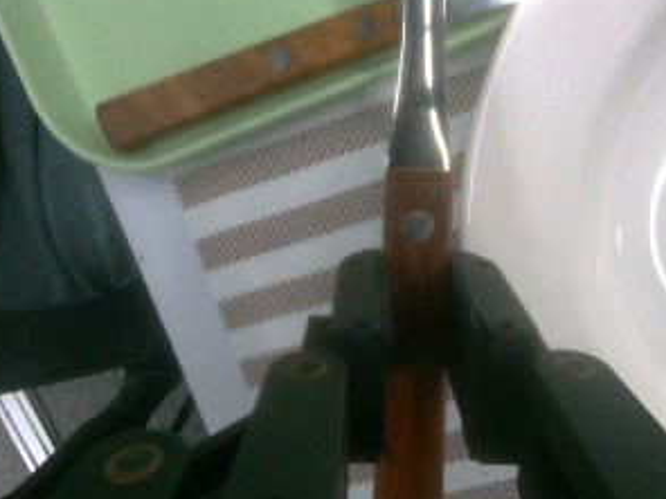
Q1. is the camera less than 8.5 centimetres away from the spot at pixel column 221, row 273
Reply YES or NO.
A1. NO

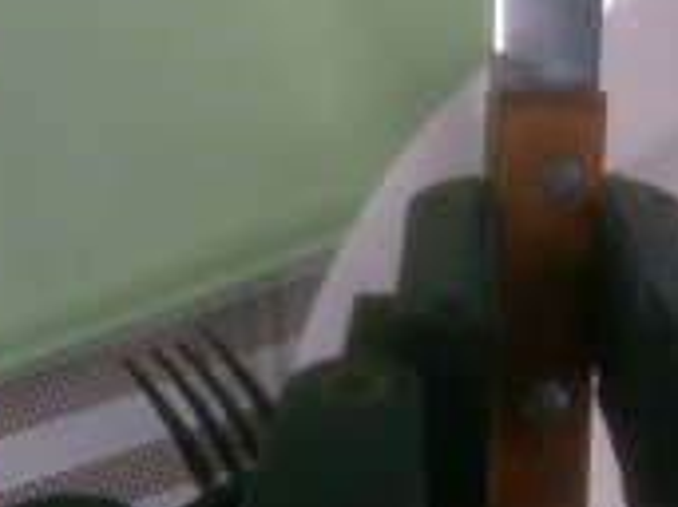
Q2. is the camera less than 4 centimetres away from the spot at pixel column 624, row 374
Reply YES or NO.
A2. NO

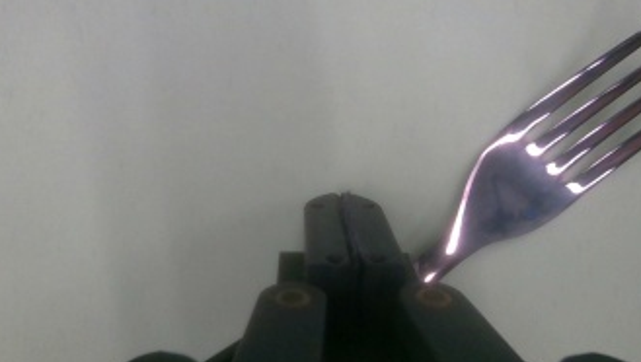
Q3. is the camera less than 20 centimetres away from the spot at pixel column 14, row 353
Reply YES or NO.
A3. YES

